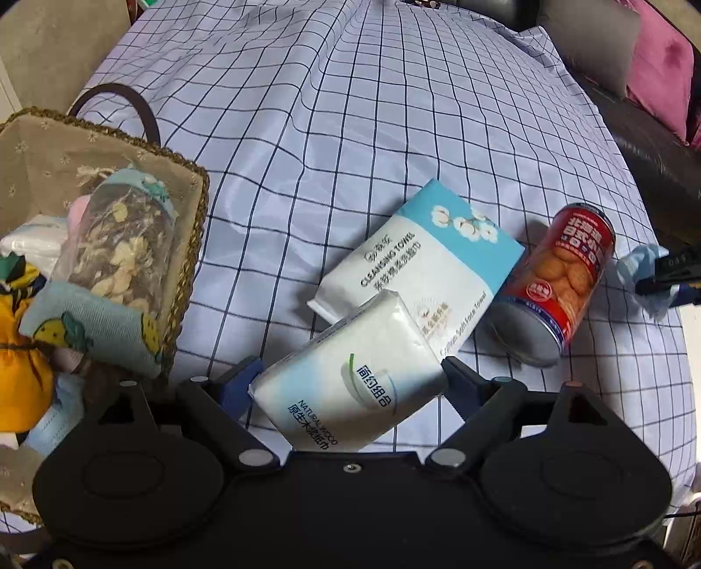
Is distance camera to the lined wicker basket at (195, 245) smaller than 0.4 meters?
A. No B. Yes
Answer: B
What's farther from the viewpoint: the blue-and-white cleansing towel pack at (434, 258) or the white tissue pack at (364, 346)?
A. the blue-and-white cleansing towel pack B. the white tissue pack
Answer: A
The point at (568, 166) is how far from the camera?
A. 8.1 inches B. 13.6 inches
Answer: B
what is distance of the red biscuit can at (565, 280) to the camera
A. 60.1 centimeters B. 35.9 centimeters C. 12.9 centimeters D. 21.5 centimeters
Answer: D
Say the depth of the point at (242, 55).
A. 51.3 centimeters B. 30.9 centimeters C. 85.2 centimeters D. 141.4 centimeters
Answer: B
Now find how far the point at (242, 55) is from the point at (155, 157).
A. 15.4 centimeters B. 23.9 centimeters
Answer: B
